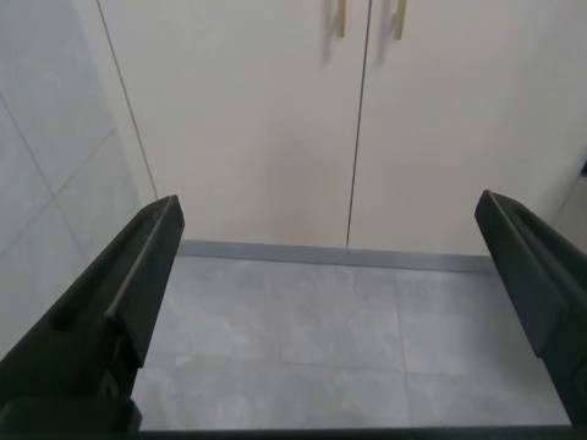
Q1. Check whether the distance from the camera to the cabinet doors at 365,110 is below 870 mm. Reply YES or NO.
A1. YES.

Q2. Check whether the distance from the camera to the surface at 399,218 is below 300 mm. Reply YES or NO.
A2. NO.

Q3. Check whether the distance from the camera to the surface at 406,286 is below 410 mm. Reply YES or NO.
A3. NO.

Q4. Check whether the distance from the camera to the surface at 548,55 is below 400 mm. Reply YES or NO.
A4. NO.

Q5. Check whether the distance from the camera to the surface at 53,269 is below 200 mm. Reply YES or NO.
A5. NO.

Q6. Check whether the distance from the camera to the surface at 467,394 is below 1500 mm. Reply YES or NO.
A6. YES.

